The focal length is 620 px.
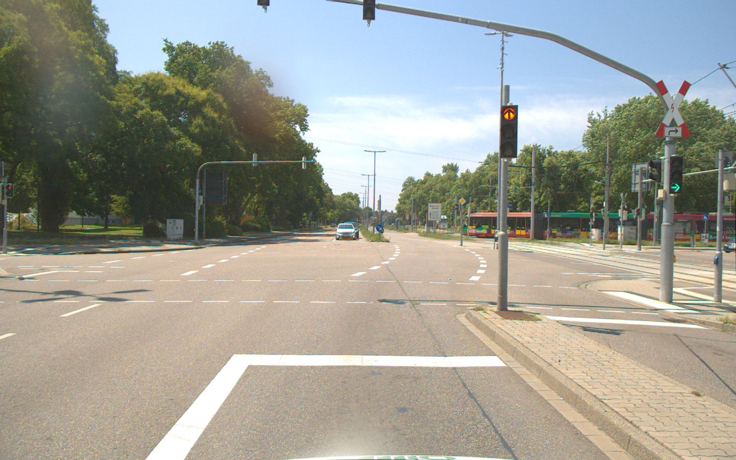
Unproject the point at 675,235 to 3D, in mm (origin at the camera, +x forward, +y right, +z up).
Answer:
(70373, 34244, -1007)

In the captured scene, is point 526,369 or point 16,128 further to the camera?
point 16,128

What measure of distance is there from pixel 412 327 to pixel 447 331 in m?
0.58

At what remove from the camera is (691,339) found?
887cm

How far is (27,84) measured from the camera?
33352 mm

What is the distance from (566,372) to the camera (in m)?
5.97

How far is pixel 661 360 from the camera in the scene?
7.07 m

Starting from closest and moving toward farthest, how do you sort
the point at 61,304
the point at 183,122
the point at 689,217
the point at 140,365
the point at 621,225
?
the point at 140,365 < the point at 61,304 < the point at 183,122 < the point at 621,225 < the point at 689,217

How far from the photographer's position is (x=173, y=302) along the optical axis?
11744mm

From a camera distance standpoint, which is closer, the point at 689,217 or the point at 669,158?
the point at 689,217

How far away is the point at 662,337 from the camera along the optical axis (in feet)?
28.8

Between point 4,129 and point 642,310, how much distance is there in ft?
139

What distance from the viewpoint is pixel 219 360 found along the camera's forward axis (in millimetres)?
6809

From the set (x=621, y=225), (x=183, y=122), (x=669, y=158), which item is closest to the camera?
(x=183, y=122)

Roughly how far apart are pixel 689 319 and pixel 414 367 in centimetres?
723

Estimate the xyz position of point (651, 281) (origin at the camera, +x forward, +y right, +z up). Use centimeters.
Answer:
(1919, 859, -165)

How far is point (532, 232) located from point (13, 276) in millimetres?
59068

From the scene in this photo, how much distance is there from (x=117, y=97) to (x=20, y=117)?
5.98 meters

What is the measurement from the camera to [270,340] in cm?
795

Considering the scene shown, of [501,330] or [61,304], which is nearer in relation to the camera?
[501,330]

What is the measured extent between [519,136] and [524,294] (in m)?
5.24

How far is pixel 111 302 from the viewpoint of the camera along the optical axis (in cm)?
1167

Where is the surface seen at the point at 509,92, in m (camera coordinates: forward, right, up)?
(10.15, 2.22, 2.09)
